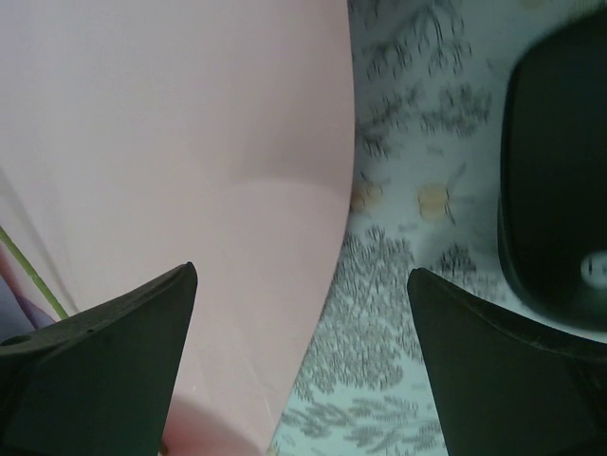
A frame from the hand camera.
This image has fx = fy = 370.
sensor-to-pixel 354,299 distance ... 6.8 inches
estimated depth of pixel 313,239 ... 6.7 inches
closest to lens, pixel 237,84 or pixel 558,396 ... pixel 558,396
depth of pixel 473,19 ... 4.7 inches
